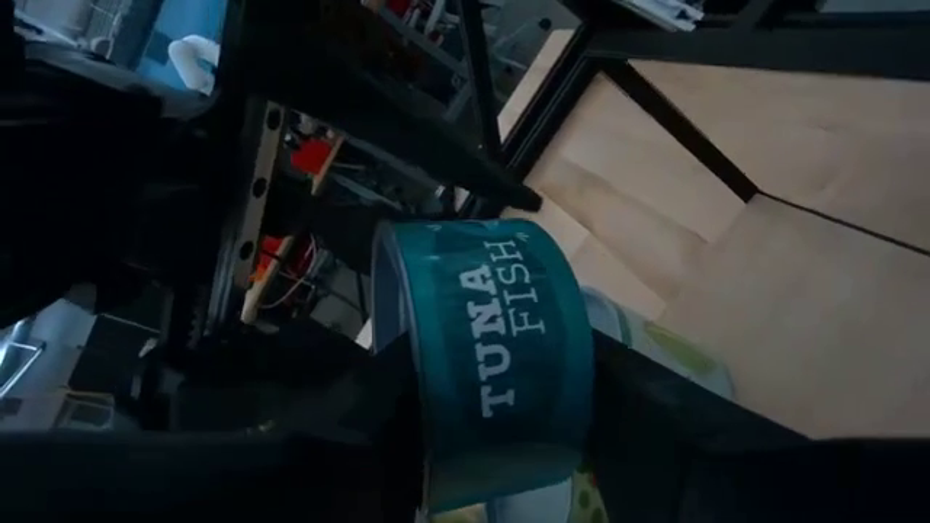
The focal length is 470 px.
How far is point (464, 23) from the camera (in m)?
0.495
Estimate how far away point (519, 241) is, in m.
0.095
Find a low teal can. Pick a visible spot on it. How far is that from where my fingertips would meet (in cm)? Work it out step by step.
Where the fingertips would meet: pixel (512, 348), depth ≈ 11.0 cm
Low teal can: pixel (475, 285), depth ≈ 8.5 cm
Forward = object depth - fingertip depth = 8.5 - 11.0 = -2.5 cm
Right of the fingertips ≈ -0.9 cm
Down from the fingertips ≈ -1.6 cm
Straight-line distance = sqrt(forward^2 + right^2 + down^2) = sqrt((-2.5)^2 + (-0.9)^2 + (-1.6)^2) = 3.1 cm
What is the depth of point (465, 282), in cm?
8.5
